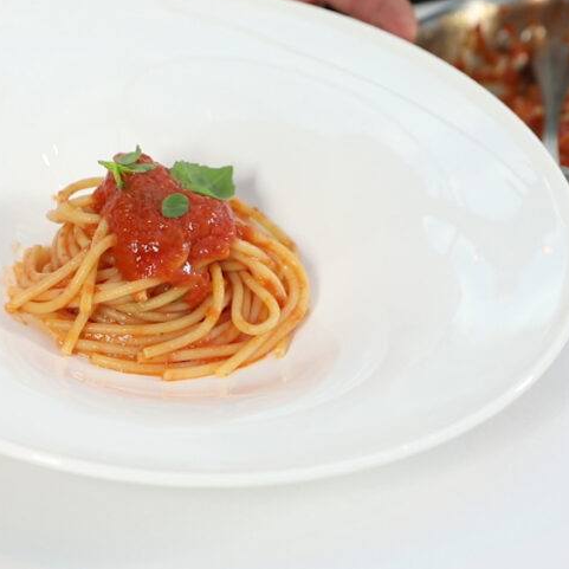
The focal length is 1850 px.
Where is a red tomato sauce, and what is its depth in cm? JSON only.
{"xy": [163, 233], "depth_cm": 63.6}
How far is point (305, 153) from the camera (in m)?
0.676
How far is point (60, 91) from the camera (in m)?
0.680
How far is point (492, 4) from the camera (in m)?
0.797
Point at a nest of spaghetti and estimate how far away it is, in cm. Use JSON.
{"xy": [176, 292], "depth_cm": 65.4}
